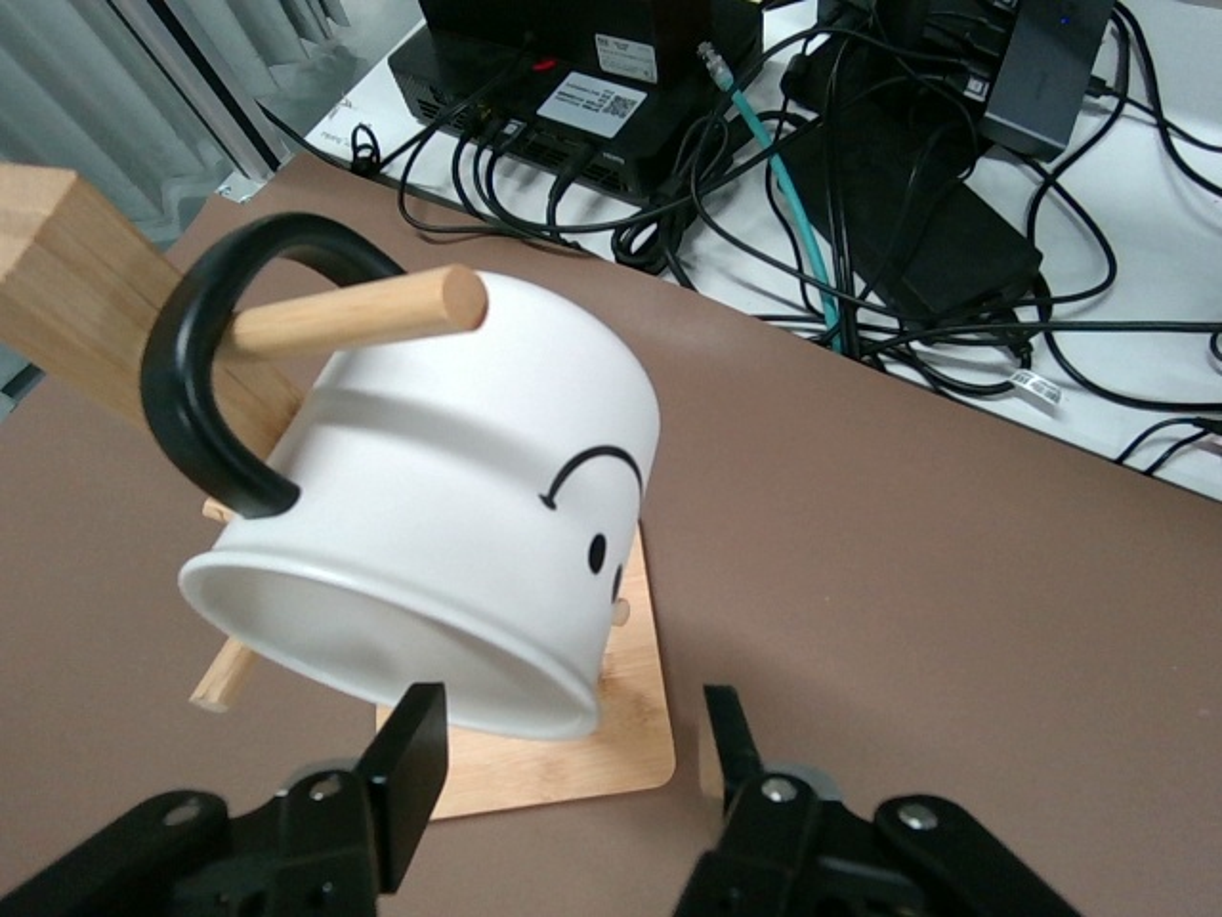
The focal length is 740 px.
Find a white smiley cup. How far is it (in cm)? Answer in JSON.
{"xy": [434, 526], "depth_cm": 13.9}
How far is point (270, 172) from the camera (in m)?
0.646
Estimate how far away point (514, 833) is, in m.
0.381
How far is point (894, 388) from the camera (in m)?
0.461
